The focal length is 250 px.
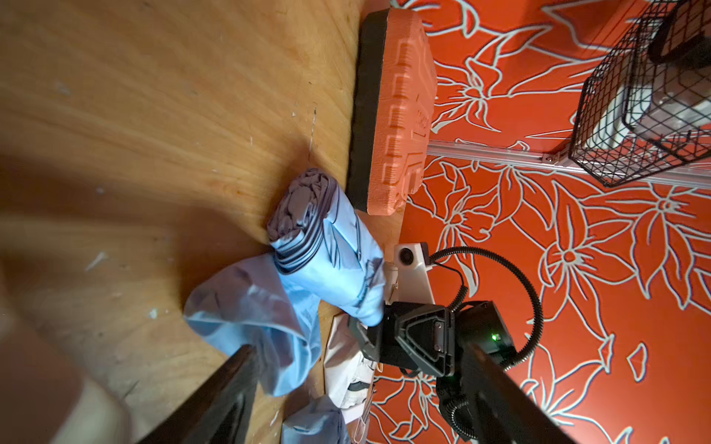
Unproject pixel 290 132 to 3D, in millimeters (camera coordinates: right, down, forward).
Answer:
(-48, -53, 172)

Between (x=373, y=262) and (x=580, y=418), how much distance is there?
2.684 feet

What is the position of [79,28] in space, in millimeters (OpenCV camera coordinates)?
(-82, -51, 72)

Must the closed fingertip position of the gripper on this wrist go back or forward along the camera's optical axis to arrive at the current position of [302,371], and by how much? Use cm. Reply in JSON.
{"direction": "forward", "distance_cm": 3.9}

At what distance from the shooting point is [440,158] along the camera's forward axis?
0.814 metres

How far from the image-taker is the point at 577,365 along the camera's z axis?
25.47 inches

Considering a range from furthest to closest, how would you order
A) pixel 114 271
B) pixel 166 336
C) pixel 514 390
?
pixel 166 336 → pixel 114 271 → pixel 514 390

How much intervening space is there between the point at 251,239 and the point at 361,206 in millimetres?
145

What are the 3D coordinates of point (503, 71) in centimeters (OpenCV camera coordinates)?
(25.2, -23.7, 43.9)

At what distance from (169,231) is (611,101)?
0.420 metres

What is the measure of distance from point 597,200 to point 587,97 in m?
0.483

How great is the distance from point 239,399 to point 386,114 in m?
0.230

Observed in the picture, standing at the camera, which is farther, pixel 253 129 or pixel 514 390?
pixel 253 129

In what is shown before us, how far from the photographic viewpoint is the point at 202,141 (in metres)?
0.113

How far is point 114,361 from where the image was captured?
0.314 feet

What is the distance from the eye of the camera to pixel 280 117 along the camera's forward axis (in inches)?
6.31

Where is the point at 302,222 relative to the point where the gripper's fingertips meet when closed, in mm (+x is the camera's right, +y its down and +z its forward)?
(-36, -46, 62)

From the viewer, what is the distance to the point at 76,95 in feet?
0.244

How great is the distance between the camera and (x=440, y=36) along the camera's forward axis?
394mm

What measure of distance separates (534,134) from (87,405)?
0.790 m

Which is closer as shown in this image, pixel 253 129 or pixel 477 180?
pixel 253 129

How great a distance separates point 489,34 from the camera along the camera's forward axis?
372 mm

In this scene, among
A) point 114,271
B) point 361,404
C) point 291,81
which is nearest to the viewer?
point 114,271

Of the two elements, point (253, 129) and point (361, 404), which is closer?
point (253, 129)

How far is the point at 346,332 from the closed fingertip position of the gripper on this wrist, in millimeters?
251

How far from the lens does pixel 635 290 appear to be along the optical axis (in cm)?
63.0

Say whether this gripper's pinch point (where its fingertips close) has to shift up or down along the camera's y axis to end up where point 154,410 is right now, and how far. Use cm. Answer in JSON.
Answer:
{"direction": "down", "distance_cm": 3.3}
